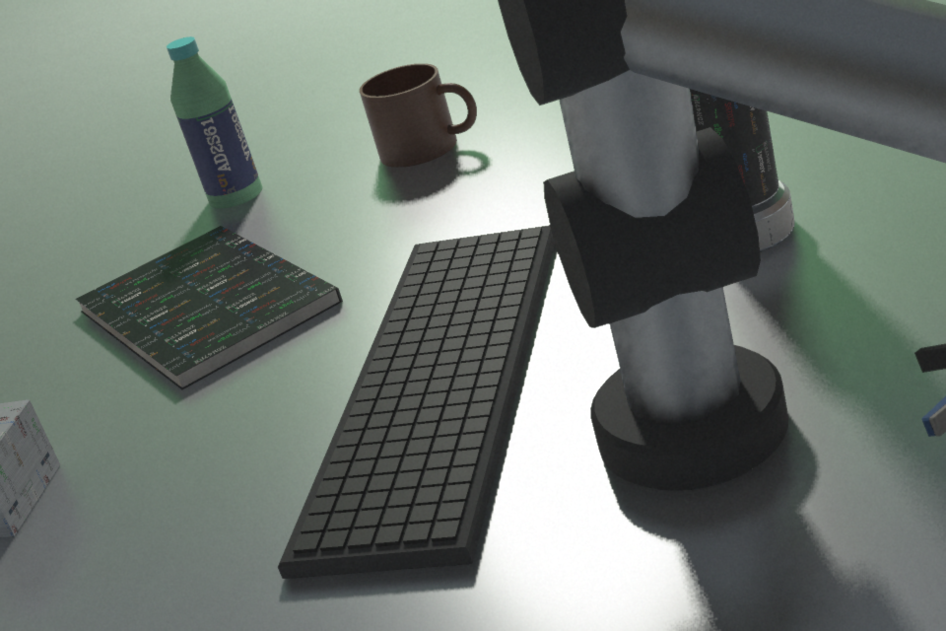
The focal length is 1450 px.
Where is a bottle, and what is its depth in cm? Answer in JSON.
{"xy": [211, 128], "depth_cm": 147.8}
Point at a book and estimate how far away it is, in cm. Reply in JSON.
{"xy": [207, 305], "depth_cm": 129.6}
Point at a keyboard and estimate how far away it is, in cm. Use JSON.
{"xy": [427, 412], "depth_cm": 104.6}
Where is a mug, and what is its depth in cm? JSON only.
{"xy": [413, 114], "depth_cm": 146.8}
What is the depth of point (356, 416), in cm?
106.9
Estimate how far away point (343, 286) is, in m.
1.29
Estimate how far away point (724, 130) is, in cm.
111.4
